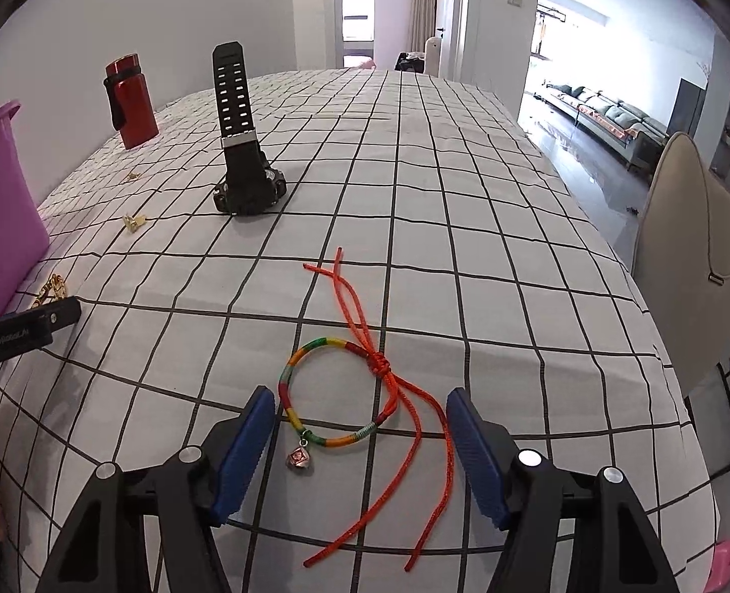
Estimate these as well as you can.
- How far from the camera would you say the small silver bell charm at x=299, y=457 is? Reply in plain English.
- The image puts the small silver bell charm at x=299, y=457 at a depth of 10.4 cm.
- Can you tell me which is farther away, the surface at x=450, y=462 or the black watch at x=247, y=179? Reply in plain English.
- As for the surface at x=450, y=462 and the black watch at x=247, y=179, the farther away is the black watch at x=247, y=179.
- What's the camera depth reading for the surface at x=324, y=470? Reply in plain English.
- The surface at x=324, y=470 sits 10.3 cm from the camera.
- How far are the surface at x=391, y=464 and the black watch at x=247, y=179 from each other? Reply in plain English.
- From the surface at x=391, y=464 to the black watch at x=247, y=179 it is 18.3 cm.
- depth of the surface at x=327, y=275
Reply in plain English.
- The surface at x=327, y=275 lies at roughly 16.9 cm from the camera.
